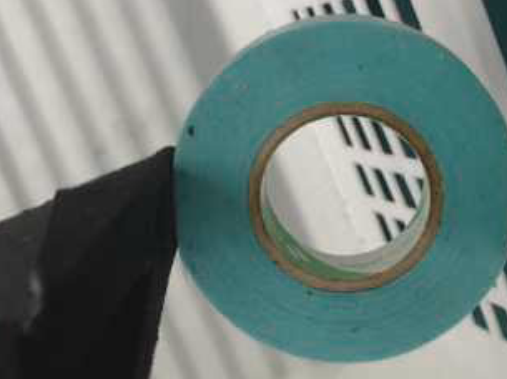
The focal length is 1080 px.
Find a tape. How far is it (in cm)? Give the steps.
Position in the image: (323, 306)
Endpoints: (345, 17), (345, 359)
Apparent span = 359 − 17 = 342 px
Physical span ≈ 5.0 cm
Depth = focal length × physical span / apparent span = 1080 × 5.0 / 342 = 15.8 cm
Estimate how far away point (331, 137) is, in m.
0.318
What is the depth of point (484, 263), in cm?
15.2
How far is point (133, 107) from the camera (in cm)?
31.2
